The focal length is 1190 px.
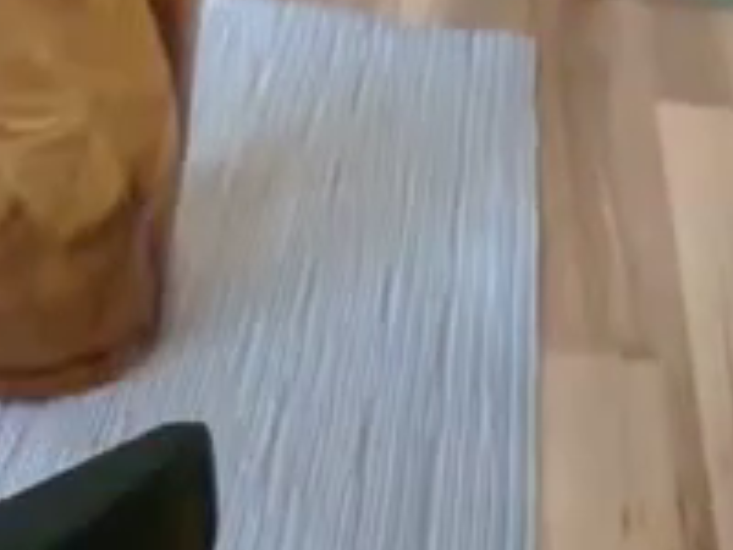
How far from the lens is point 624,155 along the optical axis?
1.306ft

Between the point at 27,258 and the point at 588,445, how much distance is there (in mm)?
136

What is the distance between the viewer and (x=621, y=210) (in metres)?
0.372

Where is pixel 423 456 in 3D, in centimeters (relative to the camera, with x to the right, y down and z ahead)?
(1.5, 4.4, 28.6)

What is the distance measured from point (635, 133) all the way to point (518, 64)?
5.8 cm

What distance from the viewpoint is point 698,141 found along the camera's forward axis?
41.1 cm

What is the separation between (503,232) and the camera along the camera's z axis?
359 mm

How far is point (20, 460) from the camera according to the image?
0.279m

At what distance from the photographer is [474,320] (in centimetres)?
32.7

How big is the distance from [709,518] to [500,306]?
0.087m

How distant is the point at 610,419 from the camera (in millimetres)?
299

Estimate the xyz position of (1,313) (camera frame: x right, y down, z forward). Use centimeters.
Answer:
(-7.7, 0.9, 27.5)

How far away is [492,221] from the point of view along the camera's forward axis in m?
0.363

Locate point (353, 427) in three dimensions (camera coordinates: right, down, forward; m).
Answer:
(-0.002, 0.037, 0.293)

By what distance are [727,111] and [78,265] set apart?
0.256 metres

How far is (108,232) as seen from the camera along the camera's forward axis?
27.2 cm

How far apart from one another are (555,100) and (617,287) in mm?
106
